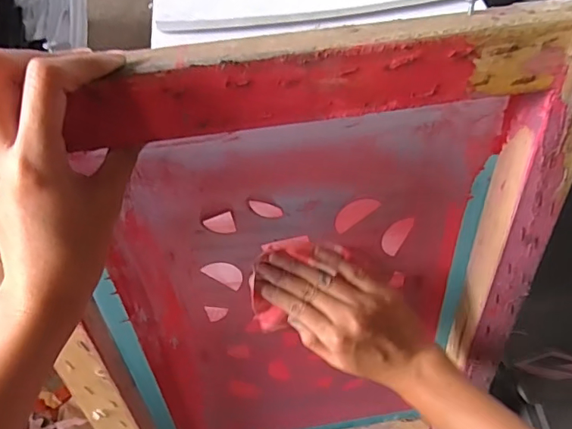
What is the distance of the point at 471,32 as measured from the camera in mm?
255

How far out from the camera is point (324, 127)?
1.023ft

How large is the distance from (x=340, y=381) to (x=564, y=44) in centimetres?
35.4

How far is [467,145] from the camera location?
0.340m

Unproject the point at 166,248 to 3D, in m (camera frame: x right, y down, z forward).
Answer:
(-0.089, 0.026, 0.347)

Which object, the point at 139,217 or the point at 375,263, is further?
the point at 375,263

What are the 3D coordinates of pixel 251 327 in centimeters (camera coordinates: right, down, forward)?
(-3.2, 10.1, 41.2)

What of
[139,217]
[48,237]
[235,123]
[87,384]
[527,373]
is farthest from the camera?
[527,373]

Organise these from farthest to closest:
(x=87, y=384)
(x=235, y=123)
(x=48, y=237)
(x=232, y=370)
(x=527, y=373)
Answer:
(x=527, y=373)
(x=232, y=370)
(x=87, y=384)
(x=235, y=123)
(x=48, y=237)

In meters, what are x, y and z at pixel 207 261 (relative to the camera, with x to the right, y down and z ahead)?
(-0.061, 0.037, 0.363)

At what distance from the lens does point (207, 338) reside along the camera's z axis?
411 mm

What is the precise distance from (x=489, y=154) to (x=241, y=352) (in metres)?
0.267

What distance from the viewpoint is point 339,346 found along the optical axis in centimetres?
35.9

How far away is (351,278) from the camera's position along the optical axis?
374mm

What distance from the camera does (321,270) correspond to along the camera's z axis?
37.4 cm

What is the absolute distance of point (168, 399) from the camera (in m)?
0.455

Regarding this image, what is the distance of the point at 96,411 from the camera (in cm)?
38.7

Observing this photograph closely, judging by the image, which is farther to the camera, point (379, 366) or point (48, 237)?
point (379, 366)

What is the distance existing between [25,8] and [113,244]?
1.937 feet

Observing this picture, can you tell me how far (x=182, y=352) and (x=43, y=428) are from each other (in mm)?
196

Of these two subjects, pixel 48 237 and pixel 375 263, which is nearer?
pixel 48 237

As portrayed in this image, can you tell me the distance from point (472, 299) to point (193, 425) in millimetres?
317

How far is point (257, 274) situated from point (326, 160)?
0.110 m
